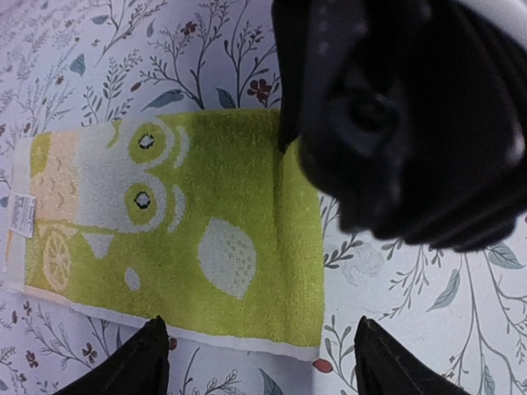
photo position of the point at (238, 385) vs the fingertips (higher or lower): lower
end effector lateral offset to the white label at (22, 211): 19.6 cm to the left
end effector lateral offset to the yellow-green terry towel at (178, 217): 4.6 cm to the left
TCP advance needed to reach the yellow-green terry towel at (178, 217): 6.6 cm
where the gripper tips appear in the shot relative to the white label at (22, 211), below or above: below
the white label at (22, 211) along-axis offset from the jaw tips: 8.6 cm
